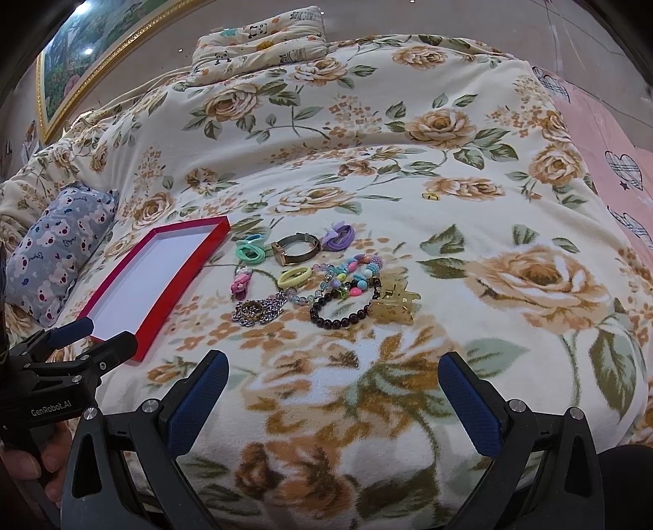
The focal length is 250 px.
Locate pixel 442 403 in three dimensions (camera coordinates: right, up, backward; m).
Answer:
(0.069, -0.077, -0.133)

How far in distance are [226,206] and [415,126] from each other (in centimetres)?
48.9

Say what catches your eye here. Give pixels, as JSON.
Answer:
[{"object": "grey bear-print pillow", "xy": [61, 252]}, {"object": "purple tie", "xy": [338, 236]}, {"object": "shallow red box", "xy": [171, 281]}, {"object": "yellow ring tie", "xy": [293, 277]}, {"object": "colourful bead string", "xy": [351, 268]}, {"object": "dark bead bracelet", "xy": [338, 311]}]

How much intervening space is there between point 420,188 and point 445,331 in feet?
0.977

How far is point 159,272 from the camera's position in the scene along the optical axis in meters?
0.336

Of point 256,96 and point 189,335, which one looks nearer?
point 189,335

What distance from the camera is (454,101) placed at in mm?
468

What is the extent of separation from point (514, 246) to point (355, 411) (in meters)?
0.250

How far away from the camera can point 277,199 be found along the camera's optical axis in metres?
0.449

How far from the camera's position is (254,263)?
31.0cm

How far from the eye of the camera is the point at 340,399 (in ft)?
0.481

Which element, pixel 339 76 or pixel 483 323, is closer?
pixel 483 323

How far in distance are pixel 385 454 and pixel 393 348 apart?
0.075 m

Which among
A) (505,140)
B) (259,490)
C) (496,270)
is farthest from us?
(505,140)

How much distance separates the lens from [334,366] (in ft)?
0.544

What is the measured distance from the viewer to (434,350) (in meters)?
0.161

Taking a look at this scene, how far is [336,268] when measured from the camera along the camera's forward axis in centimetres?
25.9

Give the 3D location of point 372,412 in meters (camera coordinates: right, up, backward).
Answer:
(0.025, -0.081, -0.137)
